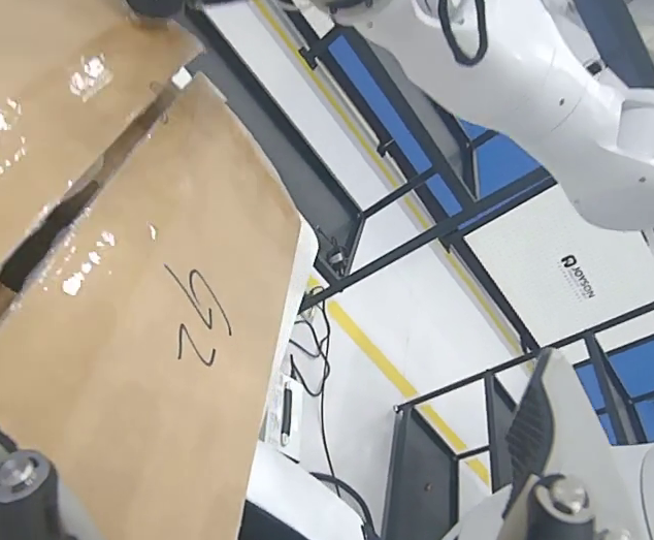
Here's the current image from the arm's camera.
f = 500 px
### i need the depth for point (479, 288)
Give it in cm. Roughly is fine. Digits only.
344

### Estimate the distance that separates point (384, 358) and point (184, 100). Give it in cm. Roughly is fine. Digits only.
185

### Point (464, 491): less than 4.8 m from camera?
yes

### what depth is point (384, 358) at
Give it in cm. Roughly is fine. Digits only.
206

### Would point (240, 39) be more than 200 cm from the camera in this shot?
yes

